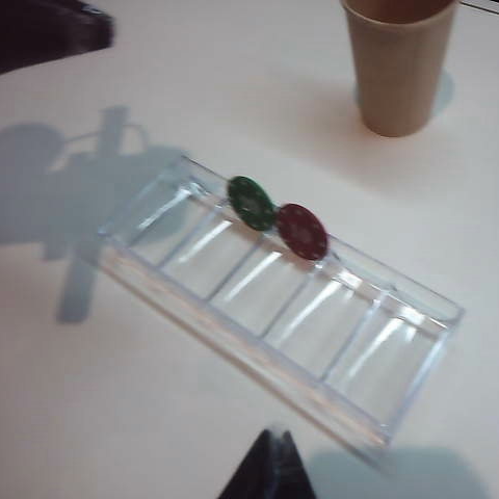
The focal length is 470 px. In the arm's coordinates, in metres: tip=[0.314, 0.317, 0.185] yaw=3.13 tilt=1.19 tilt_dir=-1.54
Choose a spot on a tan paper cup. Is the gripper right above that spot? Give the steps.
Tan paper cup: at (399, 62)
Spot straight below the gripper: below the picture
Offset right in the picture: about 0.045 m
Offset up in the picture: about 0.229 m
Picture right, in the arm's axes = (cos(yaw), sin(yaw)) = (cos(3.13), sin(3.13)) = (-1.000, 0.012)
Picture up, in the arm's axes = (-sin(yaw), cos(yaw)) = (-0.012, -1.000)
Move = offset right * picture right + offset up * picture up = 0.045 * (-1.000, 0.012) + 0.229 * (-0.012, -1.000) = (-0.048, -0.228) m
Target = tip + move = (0.314, 0.317) + (-0.048, -0.228) = (0.266, 0.089) m
Distance to move = sqrt((-0.048)^2 + (-0.228)^2) = 0.233 m
Lined up (within 0.02 m)? 0.233 >= 0.02, so no
